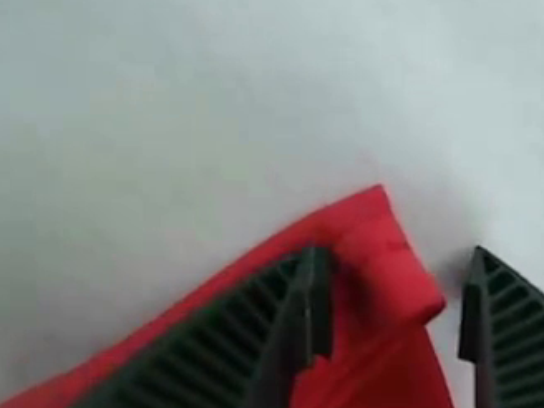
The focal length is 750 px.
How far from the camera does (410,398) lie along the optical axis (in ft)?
0.472

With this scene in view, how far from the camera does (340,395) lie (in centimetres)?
14.5

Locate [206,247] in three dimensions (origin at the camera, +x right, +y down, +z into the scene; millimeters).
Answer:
(-13, 9, 150)

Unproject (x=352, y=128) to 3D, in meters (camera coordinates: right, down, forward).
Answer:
(0.015, -0.014, 0.137)

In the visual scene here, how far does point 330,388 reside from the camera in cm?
14.5

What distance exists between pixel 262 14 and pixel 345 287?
0.173 ft

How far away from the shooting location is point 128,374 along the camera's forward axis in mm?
102

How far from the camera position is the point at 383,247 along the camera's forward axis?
138mm

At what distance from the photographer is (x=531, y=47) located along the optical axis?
12.5 centimetres

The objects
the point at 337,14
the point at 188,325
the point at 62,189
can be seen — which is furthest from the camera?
the point at 62,189

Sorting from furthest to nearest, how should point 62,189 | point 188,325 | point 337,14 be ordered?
point 62,189, point 337,14, point 188,325

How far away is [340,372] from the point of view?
144mm

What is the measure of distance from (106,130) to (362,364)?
66 mm

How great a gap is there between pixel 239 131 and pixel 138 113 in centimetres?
2.0

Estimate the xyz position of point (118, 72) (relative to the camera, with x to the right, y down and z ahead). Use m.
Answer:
(-0.028, -0.025, 0.144)

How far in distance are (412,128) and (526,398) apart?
0.057 m

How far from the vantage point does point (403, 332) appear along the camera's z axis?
13.6 centimetres

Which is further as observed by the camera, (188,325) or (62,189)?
(62,189)

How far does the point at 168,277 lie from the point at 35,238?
2.8 centimetres

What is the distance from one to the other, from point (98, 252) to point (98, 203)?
0.41 inches

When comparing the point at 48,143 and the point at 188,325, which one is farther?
the point at 48,143

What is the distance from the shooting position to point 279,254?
0.481 feet
